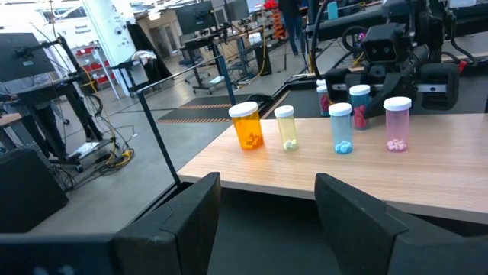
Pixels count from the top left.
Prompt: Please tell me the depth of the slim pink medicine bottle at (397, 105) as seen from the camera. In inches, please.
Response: 10.6 inches.

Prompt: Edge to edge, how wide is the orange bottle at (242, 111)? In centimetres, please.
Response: 3.9 centimetres.

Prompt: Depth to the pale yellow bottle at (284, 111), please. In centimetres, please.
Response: 34.6 centimetres.

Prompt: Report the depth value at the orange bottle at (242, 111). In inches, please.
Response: 14.4 inches.

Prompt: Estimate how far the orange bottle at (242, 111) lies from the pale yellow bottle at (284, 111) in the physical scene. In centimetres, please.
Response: 6.2 centimetres.

